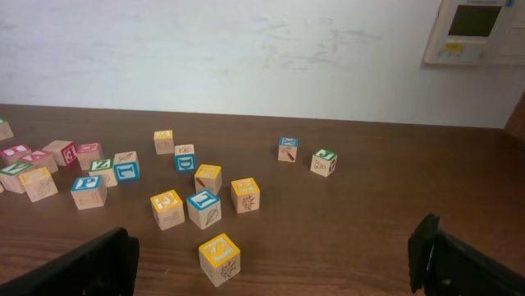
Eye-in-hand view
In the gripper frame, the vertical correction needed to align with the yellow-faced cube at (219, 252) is 13 centimeters down.
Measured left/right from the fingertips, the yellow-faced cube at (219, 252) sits 4 centimeters to the left.
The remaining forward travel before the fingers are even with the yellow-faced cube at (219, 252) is 12 centimeters.
